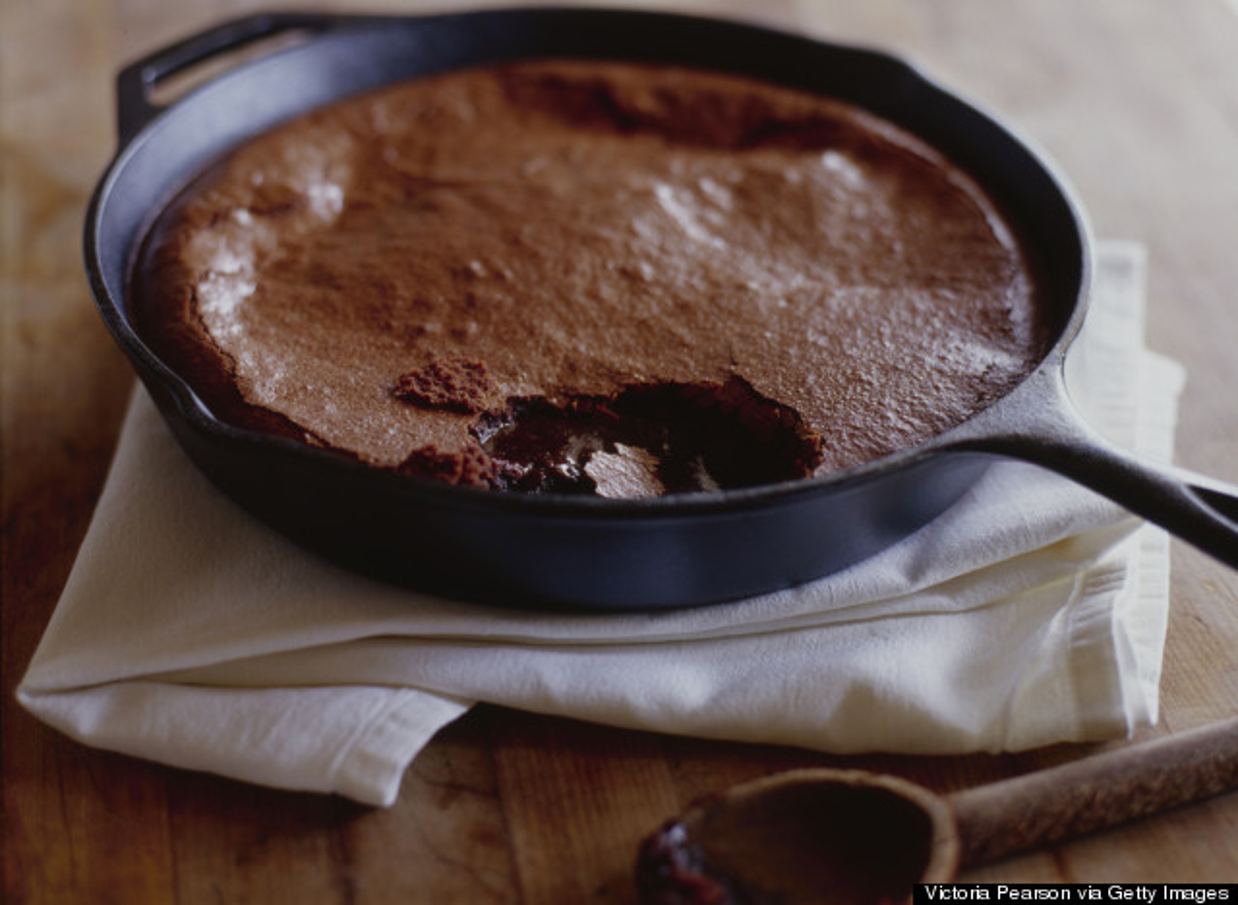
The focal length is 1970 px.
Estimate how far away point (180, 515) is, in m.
0.544
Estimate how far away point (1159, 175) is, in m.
0.727
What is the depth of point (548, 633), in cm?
51.1
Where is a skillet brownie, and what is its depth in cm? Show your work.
Location: (589, 285)
Edges: (132, 277), (1037, 300)
Apparent size = √((1037 - 132)² + (300 - 277)²) = 905 px
Physical size ≈ 27.3 cm
Distance from the camera = focal length × physical size / apparent size = 1970 × 27.3 / 905 = 59.4 cm
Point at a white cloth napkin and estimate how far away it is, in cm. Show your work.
Location: (743, 670)
Edges: (28, 679), (1159, 583)
Apparent size = √((1159 - 28)² + (679 - 583)²) = 1135 px
Physical size ≈ 29.6 cm
Distance from the camera = focal length × physical size / apparent size = 1970 × 29.6 / 1135 = 51.4 cm
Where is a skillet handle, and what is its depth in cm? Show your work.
Location: (196, 55)
Edges: (117, 101), (345, 16)
Apparent size = √((345 - 117)² + (101 - 16)²) = 243 px
Physical size ≈ 8.1 cm
Distance from the camera = focal length × physical size / apparent size = 1970 × 8.1 / 243 = 65.7 cm
